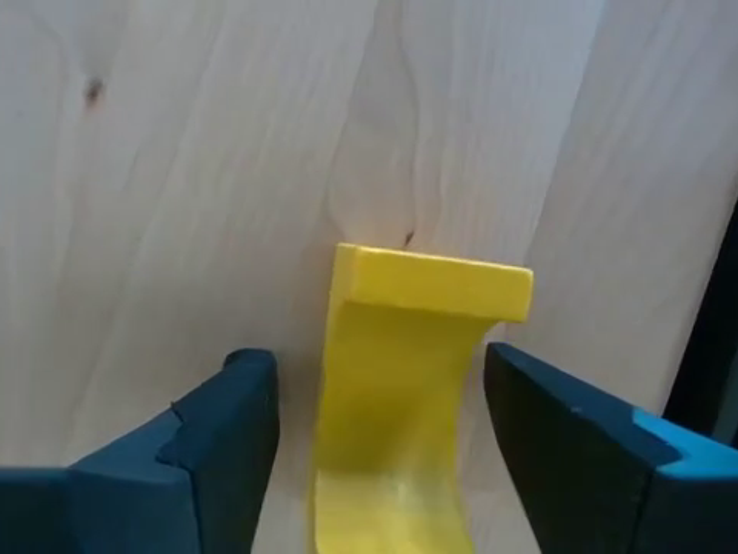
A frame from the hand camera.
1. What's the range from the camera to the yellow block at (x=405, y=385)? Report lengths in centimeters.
9.6
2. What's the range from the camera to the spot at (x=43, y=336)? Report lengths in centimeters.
10.1
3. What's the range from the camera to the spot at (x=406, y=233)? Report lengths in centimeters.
11.6
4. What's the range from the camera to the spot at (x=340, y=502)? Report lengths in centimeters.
9.2
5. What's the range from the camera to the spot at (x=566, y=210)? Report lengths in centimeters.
12.5
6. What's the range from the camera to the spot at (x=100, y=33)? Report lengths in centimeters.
9.7
